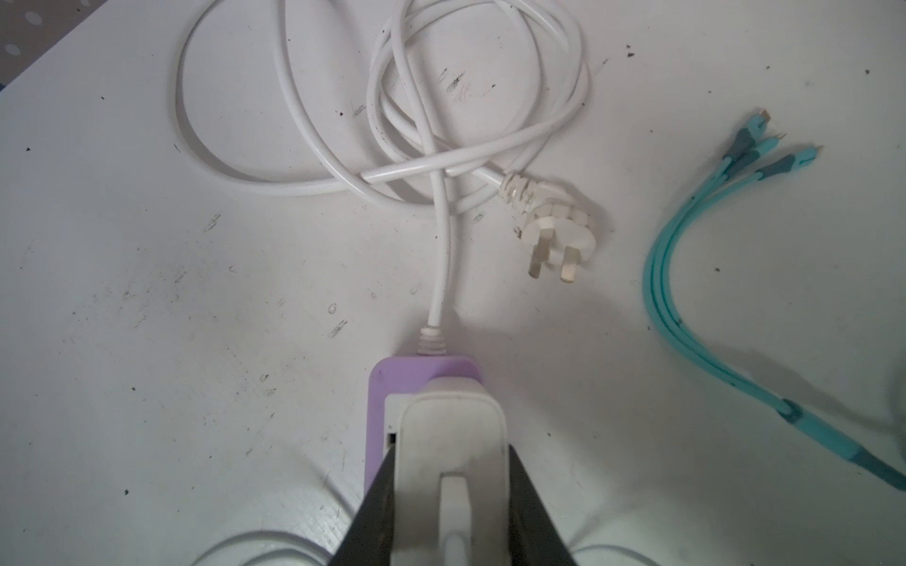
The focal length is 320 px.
**Question:** After a 180-degree roll of the camera about its lens axis, is the purple power strip at (404,374) pictured to the left or right of the white plug at (558,230)?
**Answer:** Right.

**Question:** Suppose someone mistakenly exchanged the positions of the purple power strip at (404,374) and the white plug at (558,230). Would the purple power strip at (404,374) end up on the right or left of the white plug at (558,230) from this camera's view?
**Answer:** Right.

**Question:** If the photo were flipped upside down, which of the purple power strip at (404,374) or the white plug at (558,230) would end up nearer the bottom edge?
**Answer:** The white plug.

